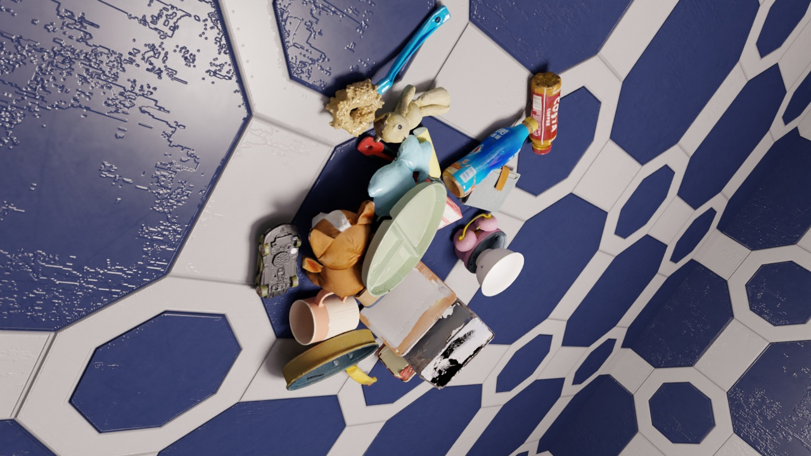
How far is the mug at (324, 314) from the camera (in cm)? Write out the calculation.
Endpoints: (290, 327), (357, 302)
True size ≈ 13.3 cm
Size in pixels = √((357 - 290)² + (327 - 302)²) = 72 px
Focal length ≈ 580 px
Depth = focal length · true size / size in pixels = 580 · 13.3 / 72 = 107.1 cm
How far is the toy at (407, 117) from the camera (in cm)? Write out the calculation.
Endpoints: (374, 138), (446, 90)
True size ≈ 14.0 cm
Size in pixels = √((446 - 374)² + (138 - 90)²) = 87 px
Depth = focal length · true size / size in pixels = 580 · 14.0 / 87 = 93.3 cm
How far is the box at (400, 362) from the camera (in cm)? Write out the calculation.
Endpoints: (451, 306), (406, 382)
True size ≈ 20.3 cm
Size in pixels = √((451 - 406)² + (382 - 306)²) = 88 px
Depth = focal length · true size / size in pixels = 580 · 20.3 / 88 = 133.8 cm
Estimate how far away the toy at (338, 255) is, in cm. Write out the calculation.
Endpoints: (367, 200), (354, 296)
True size ≈ 16.3 cm
Size in pixels = √((367 - 354)² + (296 - 200)²) = 97 px
Depth = focal length · true size / size in pixels = 580 · 16.3 / 97 = 97.5 cm
